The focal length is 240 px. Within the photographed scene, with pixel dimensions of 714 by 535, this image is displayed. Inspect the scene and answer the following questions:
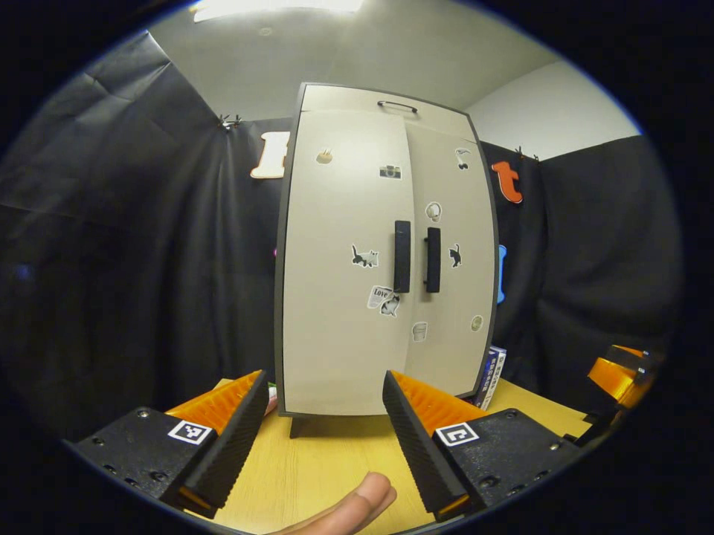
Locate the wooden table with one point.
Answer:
(329, 461)

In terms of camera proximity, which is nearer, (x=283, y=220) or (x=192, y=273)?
(x=283, y=220)

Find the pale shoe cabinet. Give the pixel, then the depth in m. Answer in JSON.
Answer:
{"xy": [372, 349], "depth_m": 0.365}

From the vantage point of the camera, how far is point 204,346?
647mm

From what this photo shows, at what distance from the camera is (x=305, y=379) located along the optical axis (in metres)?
0.355

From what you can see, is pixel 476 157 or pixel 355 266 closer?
pixel 355 266

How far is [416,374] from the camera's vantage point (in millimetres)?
455

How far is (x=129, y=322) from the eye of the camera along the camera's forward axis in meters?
0.343

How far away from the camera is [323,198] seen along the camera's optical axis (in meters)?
0.360

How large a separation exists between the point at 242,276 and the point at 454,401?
0.832 metres

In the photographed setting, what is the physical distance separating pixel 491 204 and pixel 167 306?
932 mm

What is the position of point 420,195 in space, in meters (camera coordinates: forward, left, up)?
(0.446, -0.131, 0.162)

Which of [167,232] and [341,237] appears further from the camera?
[167,232]

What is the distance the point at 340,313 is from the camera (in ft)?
1.176

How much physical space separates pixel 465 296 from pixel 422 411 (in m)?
0.442

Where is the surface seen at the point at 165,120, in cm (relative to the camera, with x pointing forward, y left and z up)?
(39.7, 55.8, 52.4)

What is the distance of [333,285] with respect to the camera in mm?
358

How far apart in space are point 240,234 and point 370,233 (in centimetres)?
61.3

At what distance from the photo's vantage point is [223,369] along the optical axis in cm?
71.8
